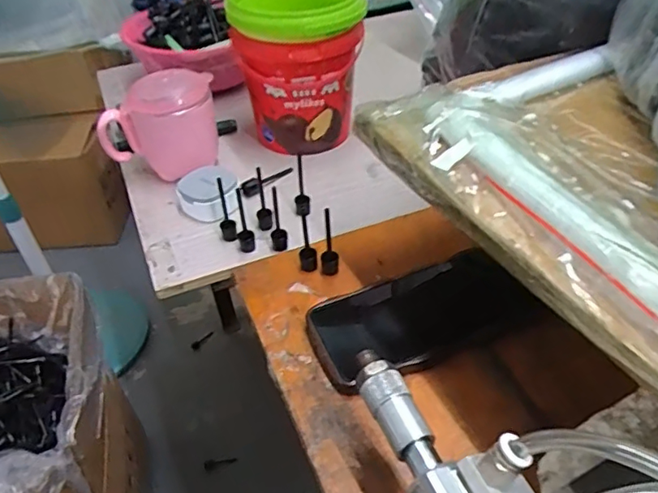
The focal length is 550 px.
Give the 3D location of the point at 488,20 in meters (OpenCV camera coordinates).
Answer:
(0.133, -0.189, 0.458)

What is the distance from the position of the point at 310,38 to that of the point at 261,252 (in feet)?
0.652

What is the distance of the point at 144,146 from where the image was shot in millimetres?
580

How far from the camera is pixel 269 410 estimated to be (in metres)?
1.133

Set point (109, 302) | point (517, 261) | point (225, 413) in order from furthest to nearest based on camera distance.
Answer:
point (109, 302) → point (225, 413) → point (517, 261)

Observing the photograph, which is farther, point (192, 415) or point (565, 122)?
point (192, 415)

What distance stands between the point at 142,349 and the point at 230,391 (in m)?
0.277

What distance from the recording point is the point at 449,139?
33.5 cm

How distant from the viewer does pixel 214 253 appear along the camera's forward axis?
490mm

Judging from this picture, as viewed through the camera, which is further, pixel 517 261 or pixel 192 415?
pixel 192 415

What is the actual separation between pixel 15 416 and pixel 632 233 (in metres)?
0.846

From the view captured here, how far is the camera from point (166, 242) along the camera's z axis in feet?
1.624

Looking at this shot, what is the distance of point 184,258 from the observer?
48.7cm

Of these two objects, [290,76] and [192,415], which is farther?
[192,415]

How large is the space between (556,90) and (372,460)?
27.6cm

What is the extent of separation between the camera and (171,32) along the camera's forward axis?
27.27 inches

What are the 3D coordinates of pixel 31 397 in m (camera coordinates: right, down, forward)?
(-0.441, 0.224, 0.814)

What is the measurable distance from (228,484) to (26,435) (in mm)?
418

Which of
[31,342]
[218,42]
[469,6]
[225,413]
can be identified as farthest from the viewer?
[225,413]

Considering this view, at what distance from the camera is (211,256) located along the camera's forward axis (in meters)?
0.488

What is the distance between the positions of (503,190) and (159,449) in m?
1.002

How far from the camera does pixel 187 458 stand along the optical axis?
111.7 centimetres

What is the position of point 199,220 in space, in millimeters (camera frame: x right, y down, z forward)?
(-121, -24, 515)
